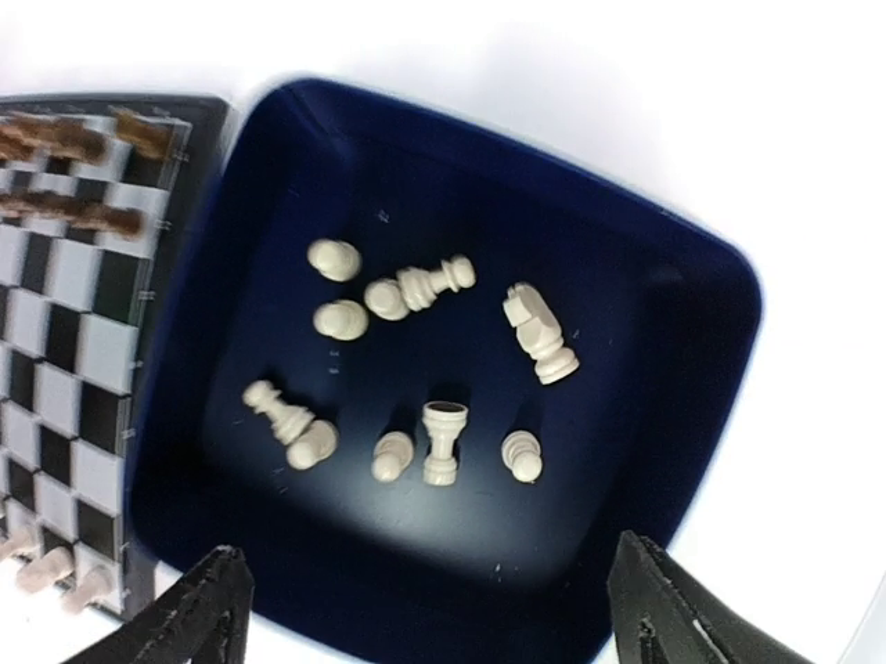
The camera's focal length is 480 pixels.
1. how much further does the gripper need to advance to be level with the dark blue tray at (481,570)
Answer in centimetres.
7 centimetres
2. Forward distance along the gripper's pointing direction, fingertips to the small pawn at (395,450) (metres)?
0.08 metres
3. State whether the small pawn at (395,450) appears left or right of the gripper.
Left
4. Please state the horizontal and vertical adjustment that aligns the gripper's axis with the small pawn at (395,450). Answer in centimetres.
Left by 1 centimetre; down by 3 centimetres
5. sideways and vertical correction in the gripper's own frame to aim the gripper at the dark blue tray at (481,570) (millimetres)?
Right by 23 millimetres; down by 93 millimetres
